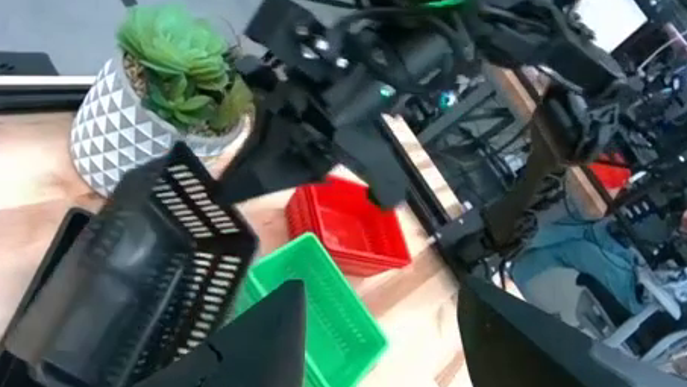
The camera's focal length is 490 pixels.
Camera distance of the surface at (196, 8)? Roughly 241.3 cm.
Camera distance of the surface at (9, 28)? Roughly 160.1 cm.
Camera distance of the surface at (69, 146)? Roughly 47.9 cm.
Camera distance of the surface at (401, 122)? Roughly 105.6 cm.
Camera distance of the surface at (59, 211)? Roughly 43.9 cm.
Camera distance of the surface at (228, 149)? Roughly 64.5 cm.
